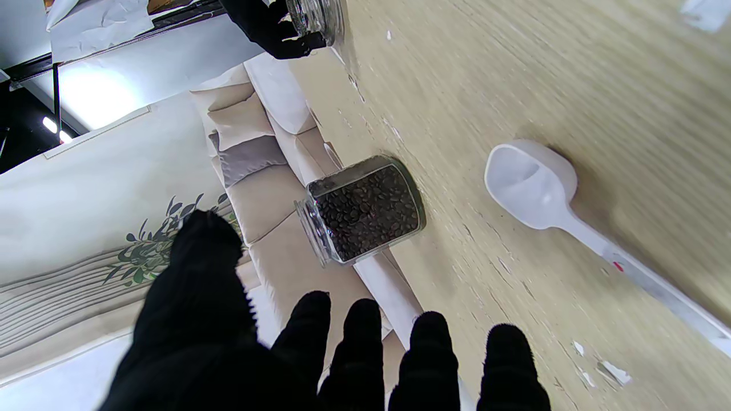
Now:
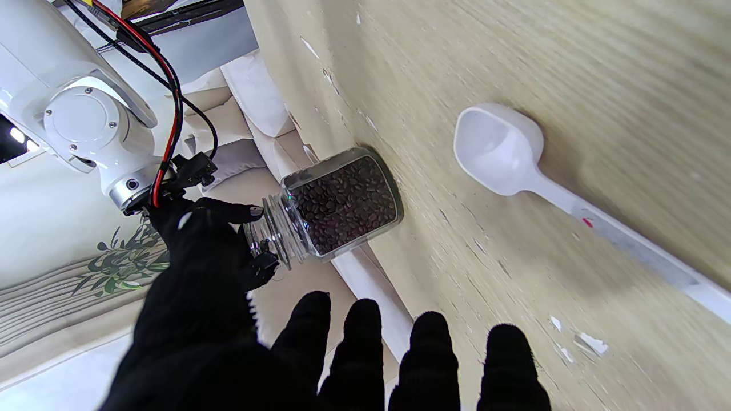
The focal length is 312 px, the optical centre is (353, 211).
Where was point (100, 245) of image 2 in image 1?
[129, 237]
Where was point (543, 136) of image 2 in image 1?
[577, 175]
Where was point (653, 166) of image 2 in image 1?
[688, 220]
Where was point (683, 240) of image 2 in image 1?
[714, 293]
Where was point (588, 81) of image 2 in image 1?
[627, 131]
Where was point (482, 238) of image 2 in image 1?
[507, 258]
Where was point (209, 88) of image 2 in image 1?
[232, 84]
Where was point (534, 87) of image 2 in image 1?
[570, 127]
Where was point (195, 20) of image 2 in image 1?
[217, 11]
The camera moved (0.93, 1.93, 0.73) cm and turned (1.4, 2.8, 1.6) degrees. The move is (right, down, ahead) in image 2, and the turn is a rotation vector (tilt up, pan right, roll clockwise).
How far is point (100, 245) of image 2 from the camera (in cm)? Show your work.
In image 1: (129, 237)
Lens distortion: small
Corrected for the turn = (129, 237) rotated by (-1.4, -2.8, -1.6) degrees = (105, 253)
Parallax in y = 253 - 245 = 8 px, too small to triangulate
Depth by eye: about 81.5 cm
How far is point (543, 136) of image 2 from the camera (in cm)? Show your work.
In image 1: (577, 175)
Lens distortion: small
Corrected for the turn = (577, 175) rotated by (-1.4, -2.8, -1.6) degrees = (553, 178)
Parallax in y = 178 - 136 = 42 px
Pixels from centre = 178 - 211 = -33 px
Depth = (focal length * move down - pixels from centre * move ahead) / parallax = (312 * 1.93 - (-33) * 0.73) / 42 = (602.16 - (-24.09)) / 42 = 626.25 / 42 = 14.9 cm
